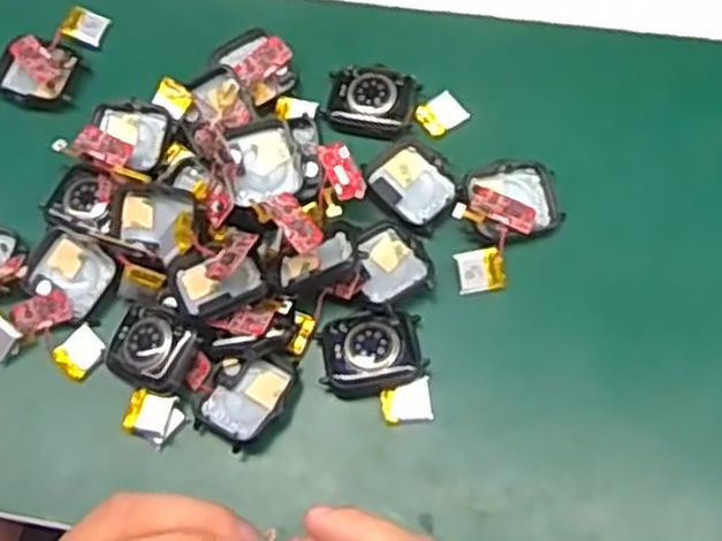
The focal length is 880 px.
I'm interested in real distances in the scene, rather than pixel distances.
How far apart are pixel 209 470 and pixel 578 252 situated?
19.9 centimetres

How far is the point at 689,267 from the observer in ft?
1.367

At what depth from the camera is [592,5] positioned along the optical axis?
470 mm

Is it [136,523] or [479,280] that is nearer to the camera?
[136,523]

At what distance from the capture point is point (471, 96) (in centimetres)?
45.7

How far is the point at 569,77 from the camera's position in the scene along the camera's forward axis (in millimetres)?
459

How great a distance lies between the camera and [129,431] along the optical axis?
393 millimetres

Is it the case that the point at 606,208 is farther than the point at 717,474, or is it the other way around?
the point at 606,208

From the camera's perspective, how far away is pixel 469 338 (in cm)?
40.8

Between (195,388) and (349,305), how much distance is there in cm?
8.0

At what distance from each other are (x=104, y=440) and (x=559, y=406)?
0.205 m

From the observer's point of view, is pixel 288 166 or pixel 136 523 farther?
pixel 288 166

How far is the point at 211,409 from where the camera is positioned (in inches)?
15.59

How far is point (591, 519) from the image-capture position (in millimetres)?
377

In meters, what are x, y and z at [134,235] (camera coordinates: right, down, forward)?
(-0.109, -0.017, 0.421)

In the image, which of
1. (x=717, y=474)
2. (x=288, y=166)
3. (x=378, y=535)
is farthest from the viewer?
(x=288, y=166)

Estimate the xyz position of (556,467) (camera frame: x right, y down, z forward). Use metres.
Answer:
(0.085, 0.086, 0.386)

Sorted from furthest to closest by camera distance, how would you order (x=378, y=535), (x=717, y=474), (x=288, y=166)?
(x=288, y=166)
(x=717, y=474)
(x=378, y=535)

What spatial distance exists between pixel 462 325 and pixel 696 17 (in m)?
0.209

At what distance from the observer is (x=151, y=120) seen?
441mm

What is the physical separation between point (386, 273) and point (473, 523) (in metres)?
0.120

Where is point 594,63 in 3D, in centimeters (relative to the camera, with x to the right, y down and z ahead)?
(12.1, -10.7, 46.0)

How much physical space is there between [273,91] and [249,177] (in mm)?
59
